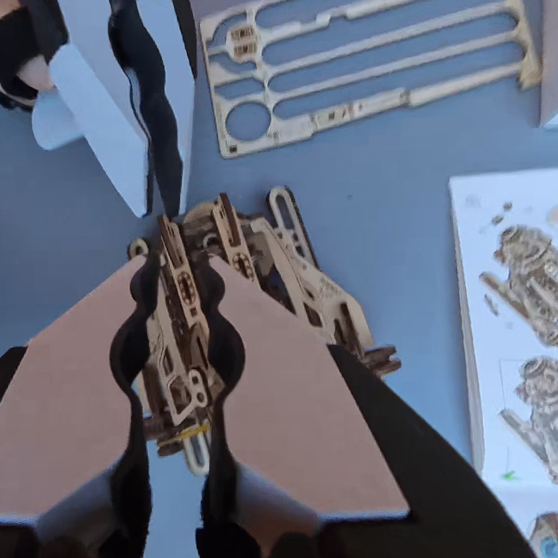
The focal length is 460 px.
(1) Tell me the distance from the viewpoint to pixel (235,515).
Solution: 7.4 cm.
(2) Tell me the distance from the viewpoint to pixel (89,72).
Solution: 15.7 cm.
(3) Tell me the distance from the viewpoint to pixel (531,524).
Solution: 23.2 cm.
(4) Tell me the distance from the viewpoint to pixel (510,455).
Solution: 23.4 cm.
